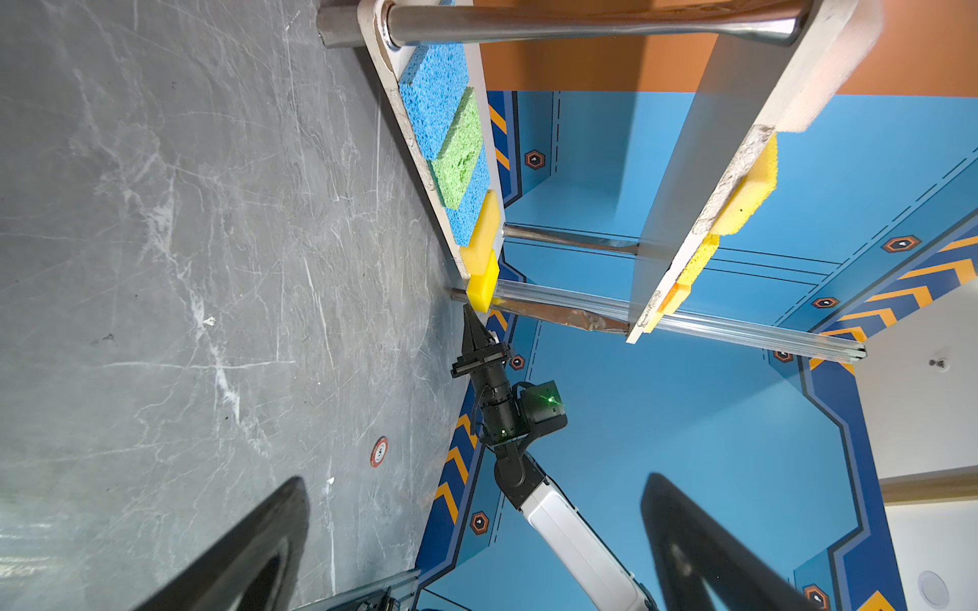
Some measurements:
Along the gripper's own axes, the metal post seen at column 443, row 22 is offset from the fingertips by 20 millimetres to the left, 145 millimetres up and 245 millimetres forward.
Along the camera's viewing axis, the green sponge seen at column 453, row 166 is 381 millimetres out.
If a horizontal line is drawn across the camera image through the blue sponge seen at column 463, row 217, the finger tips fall below it.
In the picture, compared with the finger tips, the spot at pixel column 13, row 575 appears lower.
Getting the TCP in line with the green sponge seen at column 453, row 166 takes 21 millimetres to the left and 40 millimetres up.
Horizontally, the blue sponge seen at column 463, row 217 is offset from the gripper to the left.
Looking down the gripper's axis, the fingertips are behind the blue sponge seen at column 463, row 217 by 385 millimetres.
